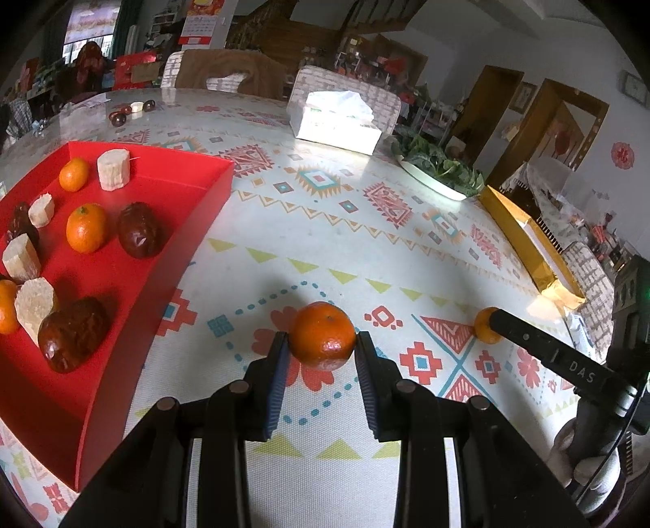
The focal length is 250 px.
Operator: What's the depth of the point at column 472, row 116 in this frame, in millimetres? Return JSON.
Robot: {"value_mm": 2580}
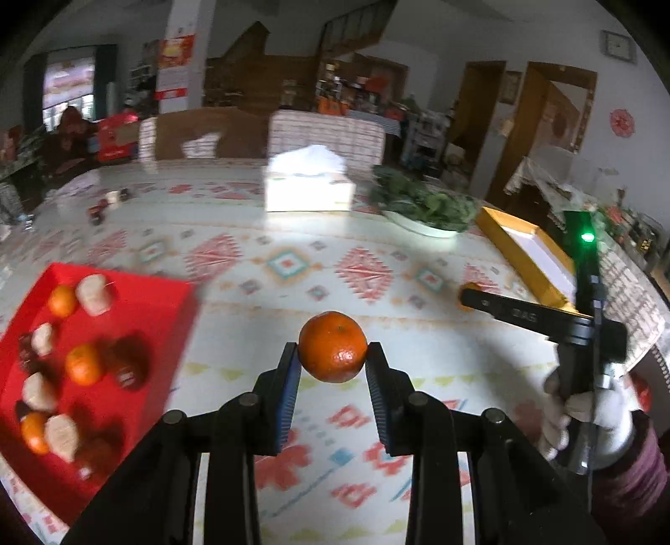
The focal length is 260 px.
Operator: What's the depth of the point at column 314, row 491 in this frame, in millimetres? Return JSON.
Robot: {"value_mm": 127}
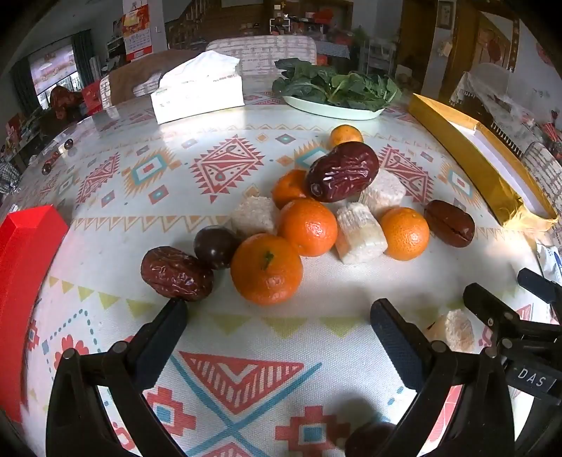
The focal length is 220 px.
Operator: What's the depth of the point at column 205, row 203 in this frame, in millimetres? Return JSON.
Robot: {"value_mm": 160}
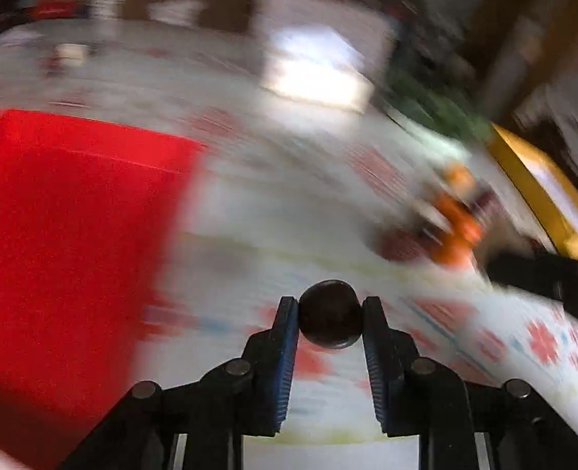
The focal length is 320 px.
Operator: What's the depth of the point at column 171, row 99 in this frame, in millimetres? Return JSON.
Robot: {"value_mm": 325}
